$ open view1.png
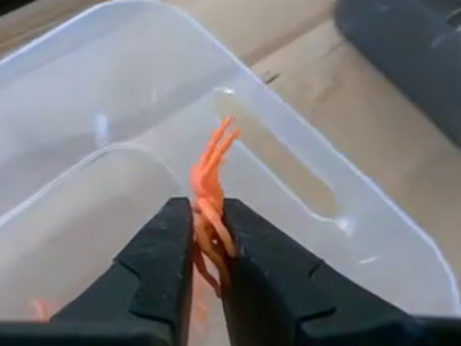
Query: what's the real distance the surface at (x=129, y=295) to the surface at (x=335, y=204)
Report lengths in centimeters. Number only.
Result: 18.6
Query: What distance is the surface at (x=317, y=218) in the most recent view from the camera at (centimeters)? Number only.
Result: 23.4
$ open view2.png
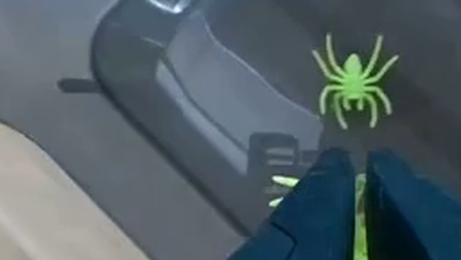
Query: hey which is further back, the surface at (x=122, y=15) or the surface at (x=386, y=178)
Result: surface at (x=122, y=15)
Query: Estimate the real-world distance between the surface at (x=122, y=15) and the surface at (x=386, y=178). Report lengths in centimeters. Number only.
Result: 16.1
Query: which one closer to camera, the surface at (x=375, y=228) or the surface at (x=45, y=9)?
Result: surface at (x=375, y=228)
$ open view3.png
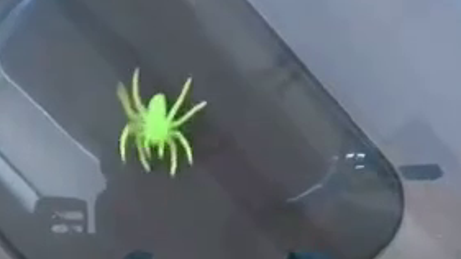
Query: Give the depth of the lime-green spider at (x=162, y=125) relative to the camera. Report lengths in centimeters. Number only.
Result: 18.3
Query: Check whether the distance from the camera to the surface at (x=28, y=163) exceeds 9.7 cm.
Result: yes
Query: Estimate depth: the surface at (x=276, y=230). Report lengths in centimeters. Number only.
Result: 19.0
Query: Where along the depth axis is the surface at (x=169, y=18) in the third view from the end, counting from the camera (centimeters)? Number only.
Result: 26.2
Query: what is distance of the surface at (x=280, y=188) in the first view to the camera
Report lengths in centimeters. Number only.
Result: 23.6
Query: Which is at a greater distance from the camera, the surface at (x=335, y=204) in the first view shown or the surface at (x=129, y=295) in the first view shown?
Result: surface at (x=335, y=204) in the first view shown
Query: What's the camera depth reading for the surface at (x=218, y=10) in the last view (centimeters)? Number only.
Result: 19.1
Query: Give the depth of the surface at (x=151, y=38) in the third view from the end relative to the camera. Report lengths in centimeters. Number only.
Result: 25.5
